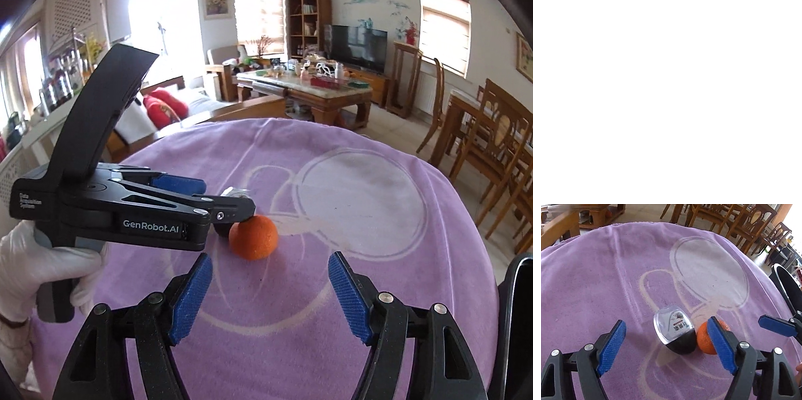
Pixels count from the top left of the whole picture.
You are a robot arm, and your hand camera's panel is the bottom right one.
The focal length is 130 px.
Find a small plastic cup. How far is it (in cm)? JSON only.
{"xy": [676, 333], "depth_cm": 10.9}
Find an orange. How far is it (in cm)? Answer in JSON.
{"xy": [702, 342], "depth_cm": 10.7}
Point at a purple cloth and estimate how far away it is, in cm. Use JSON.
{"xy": [586, 294], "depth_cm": 12.6}
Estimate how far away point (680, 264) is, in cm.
19.0
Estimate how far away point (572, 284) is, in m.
0.127
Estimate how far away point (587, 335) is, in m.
0.103
